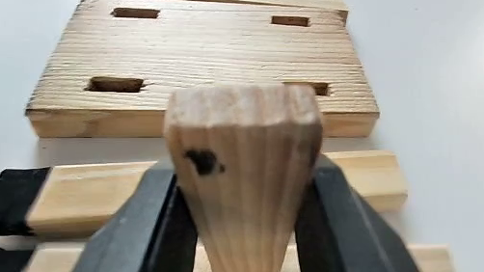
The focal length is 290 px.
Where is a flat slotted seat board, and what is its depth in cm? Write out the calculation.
Location: (203, 61)
Opposite edges: (45, 67), (362, 67)
Apparent size = 362 - 45 = 317 px
Actual size ~ 21.1 cm
Depth = focal length * actual size / apparent size = 290 * 21.1 / 317 = 19.3 cm
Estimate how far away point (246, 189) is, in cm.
6.7
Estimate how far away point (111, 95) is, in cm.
17.8
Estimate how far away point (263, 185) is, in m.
0.067
